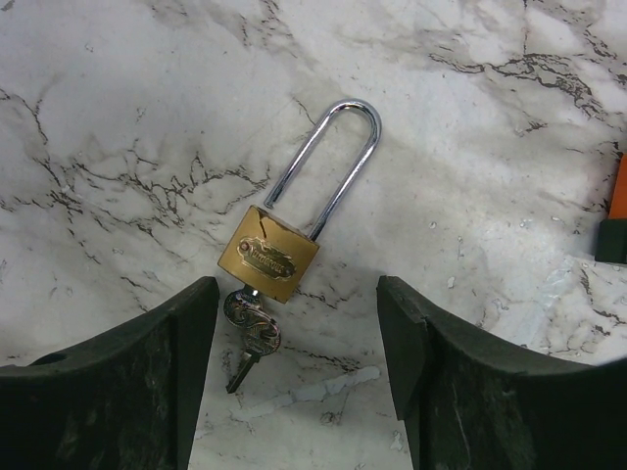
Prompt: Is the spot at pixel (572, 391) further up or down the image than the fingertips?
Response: The spot at pixel (572, 391) is further down in the image.

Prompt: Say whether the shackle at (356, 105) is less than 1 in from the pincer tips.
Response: no

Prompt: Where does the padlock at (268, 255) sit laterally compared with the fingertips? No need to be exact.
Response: Around 1 cm to the left.

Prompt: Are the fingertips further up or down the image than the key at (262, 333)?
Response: The fingertips are further up in the image.

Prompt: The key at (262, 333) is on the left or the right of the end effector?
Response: Left, as far as I can tell.

